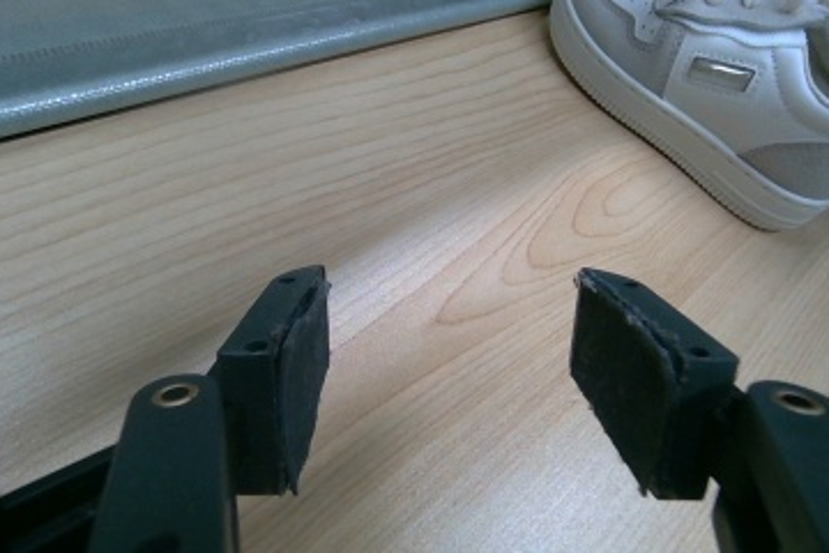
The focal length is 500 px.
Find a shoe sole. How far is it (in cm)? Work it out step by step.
Pixel: (763, 203)
Edges: (551, 33), (806, 219)
Size in the image = √((806 − 551)² + (219 − 33)²) = 316 px
Physical size ≈ 14.7 cm
Depth = focal length × physical size ÷ size in the image = 500 × 14.7 ÷ 316 = 23.3 cm
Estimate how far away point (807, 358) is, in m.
0.20
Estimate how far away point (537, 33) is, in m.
0.26
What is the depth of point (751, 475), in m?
0.06
